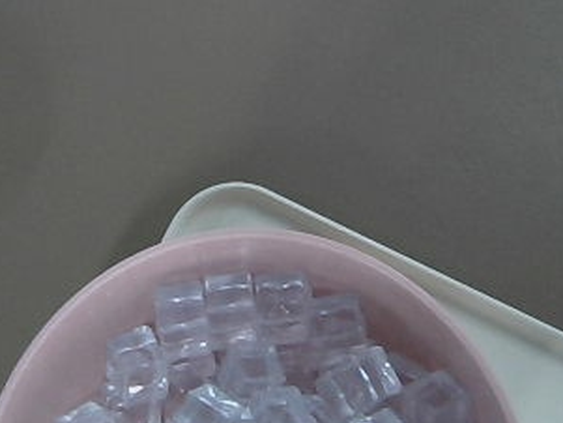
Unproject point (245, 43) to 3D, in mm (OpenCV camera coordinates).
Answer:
(-18, -86, 440)

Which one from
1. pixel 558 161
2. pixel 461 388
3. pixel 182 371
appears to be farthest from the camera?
pixel 558 161

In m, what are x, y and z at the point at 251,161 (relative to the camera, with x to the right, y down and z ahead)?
(-0.015, -0.025, 0.429)

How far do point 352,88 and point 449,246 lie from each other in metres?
0.091

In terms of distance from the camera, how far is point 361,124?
423 millimetres

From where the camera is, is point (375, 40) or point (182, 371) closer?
point (182, 371)

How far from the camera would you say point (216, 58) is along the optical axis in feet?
1.449

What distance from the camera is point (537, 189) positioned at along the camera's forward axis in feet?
1.328

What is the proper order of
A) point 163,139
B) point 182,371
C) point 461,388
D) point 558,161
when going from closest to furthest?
point 461,388
point 182,371
point 558,161
point 163,139

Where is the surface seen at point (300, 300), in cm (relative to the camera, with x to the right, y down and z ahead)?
(0.8, 3.6, 35.2)

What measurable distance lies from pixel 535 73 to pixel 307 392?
188 mm

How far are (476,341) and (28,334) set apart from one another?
21.5 cm

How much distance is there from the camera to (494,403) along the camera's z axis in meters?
0.304

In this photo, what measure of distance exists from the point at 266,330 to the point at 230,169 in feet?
0.344

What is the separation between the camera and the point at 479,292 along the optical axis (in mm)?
395

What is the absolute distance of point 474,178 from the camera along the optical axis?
16.15 inches

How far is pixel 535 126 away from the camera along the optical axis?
0.410 meters

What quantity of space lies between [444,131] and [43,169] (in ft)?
0.669

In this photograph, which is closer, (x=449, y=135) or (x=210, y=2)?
(x=449, y=135)

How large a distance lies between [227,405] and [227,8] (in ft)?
0.678

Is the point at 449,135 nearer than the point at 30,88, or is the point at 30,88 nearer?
the point at 449,135

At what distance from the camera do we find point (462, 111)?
1.366 feet

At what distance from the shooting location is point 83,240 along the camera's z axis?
0.436 m
